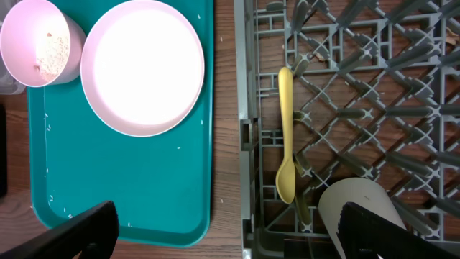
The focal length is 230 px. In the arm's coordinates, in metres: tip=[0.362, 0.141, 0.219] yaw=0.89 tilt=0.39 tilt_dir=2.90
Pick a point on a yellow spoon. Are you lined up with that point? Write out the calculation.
Yellow spoon: pixel (286, 171)
Going straight down, the gripper lands at: (252, 155)
Error right in the image ≈ 0.036 m
Error up in the image ≈ -0.027 m
Image right, in the arm's axes = (cos(yaw), sin(yaw)) = (cos(0.89), sin(0.89)) = (0.629, 0.777)
Image up, in the arm's axes = (-sin(yaw), cos(yaw)) = (-0.777, 0.629)
Move = error right × image right + error up × image up = 0.036 × (0.629, 0.777) + (-0.027) × (-0.777, 0.629) = (0.044, 0.011) m
Goal = tip + move = (0.362, 0.141) + (0.044, 0.011) = (0.406, 0.152) m
Length of the move = √(0.044² + 0.011²) = 0.045 m
Lined up (within 0.02 m)? 0.045 ≥ 0.02, so no
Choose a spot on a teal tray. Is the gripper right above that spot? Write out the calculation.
Teal tray: pixel (96, 165)
Going straight down, the gripper lands at: (252, 155)
Error right in the image ≈ -0.252 m
Error up in the image ≈ -0.047 m
Image right, in the arm's axes = (cos(yaw), sin(yaw)) = (cos(0.89), sin(0.89)) = (0.629, 0.777)
Image up, in the arm's axes = (-sin(yaw), cos(yaw)) = (-0.777, 0.629)
Move = error right × image right + error up × image up = -0.252 × (0.629, 0.777) + (-0.047) × (-0.777, 0.629) = (-0.122, -0.225) m
Goal = tip + move = (0.362, 0.141) + (-0.122, -0.225) = (0.240, -0.084) m
Length of the move = √((-0.122)² + (-0.225)²) = 0.256 m
Lined up (within 0.02 m)? 0.256 ≥ 0.02, so no
